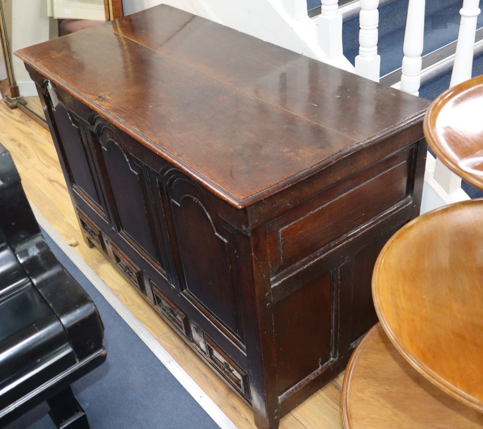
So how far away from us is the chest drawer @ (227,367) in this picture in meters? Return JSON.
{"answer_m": 2.6}
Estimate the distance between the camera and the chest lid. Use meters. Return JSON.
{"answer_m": 2.4}
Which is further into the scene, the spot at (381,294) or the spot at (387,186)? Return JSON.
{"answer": "spot at (387,186)"}
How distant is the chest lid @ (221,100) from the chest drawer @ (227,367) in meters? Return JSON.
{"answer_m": 0.8}
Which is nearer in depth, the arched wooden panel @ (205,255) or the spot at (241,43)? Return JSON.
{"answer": "arched wooden panel @ (205,255)"}
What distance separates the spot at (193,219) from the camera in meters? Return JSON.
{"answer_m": 2.3}
